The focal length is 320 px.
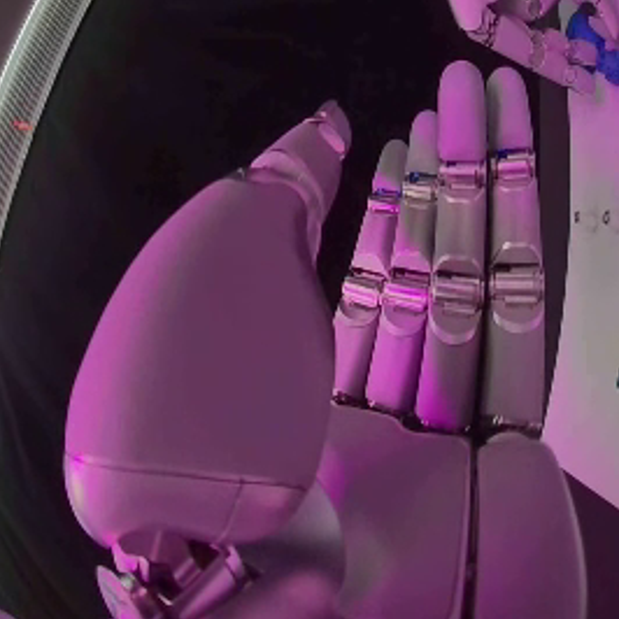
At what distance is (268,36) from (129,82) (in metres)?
0.439

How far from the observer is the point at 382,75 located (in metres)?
0.586

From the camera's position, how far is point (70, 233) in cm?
74.3

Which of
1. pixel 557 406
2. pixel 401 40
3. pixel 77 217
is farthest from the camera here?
pixel 77 217

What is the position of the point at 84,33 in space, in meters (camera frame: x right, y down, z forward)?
(-0.826, -0.744, 0.756)

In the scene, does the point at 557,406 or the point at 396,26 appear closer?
the point at 557,406

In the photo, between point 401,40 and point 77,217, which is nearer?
point 401,40

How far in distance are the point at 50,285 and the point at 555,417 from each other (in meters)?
1.121

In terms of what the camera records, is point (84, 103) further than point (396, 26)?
Yes

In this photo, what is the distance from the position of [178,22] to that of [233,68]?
26.4cm

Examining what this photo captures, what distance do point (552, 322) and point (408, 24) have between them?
2.050 ft

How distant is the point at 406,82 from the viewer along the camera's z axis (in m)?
0.576

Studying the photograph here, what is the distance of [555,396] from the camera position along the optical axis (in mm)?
217

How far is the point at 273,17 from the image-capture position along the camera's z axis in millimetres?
629

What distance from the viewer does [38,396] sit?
2.526ft

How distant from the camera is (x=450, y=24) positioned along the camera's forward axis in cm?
54.7

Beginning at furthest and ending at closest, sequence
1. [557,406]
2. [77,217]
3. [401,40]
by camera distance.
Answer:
1. [77,217]
2. [401,40]
3. [557,406]

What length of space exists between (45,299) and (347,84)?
3.244 feet

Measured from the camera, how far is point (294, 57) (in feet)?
2.045

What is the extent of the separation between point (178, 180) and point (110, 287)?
289mm

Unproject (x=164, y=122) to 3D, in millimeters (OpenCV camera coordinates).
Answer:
(-378, -370, 686)

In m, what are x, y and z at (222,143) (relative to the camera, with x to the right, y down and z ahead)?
(-0.203, -0.301, 0.658)

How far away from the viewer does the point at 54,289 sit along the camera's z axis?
755mm
